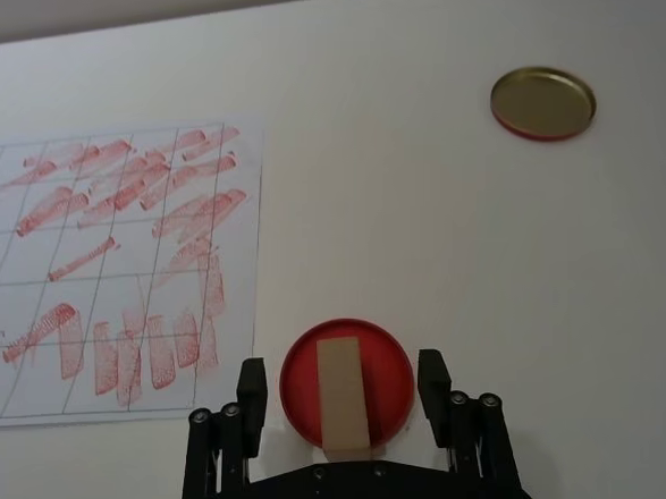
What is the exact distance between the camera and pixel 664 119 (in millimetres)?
294

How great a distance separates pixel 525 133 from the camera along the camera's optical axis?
0.958ft

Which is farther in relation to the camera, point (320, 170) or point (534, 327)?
point (320, 170)

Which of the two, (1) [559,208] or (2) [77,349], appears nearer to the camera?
(2) [77,349]

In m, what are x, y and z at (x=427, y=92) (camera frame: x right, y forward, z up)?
(0.067, 0.321, 0.112)

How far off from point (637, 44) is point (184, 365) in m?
0.381

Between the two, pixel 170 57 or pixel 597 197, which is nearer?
pixel 597 197

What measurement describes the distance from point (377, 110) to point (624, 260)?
0.593ft

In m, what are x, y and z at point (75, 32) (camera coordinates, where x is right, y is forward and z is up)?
(-0.236, 0.407, 0.199)

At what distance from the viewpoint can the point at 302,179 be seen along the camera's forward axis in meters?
0.292

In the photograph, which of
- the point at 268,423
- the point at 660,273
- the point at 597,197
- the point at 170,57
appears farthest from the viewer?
the point at 170,57

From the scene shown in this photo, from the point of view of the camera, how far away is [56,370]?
0.788 ft

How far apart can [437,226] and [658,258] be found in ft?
0.399

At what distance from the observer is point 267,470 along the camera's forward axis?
209 mm

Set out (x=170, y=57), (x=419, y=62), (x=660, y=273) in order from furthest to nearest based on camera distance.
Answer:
(x=170, y=57) > (x=419, y=62) > (x=660, y=273)

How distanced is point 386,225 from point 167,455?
17.1 centimetres

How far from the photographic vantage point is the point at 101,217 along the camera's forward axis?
28.8cm

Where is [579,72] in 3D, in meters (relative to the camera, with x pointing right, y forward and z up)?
(0.176, 0.320, 0.127)

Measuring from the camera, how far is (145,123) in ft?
1.073

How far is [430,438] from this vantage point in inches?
8.27

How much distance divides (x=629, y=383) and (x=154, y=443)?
0.771 ft

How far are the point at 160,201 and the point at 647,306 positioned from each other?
0.291m

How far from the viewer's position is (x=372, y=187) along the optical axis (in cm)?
28.5
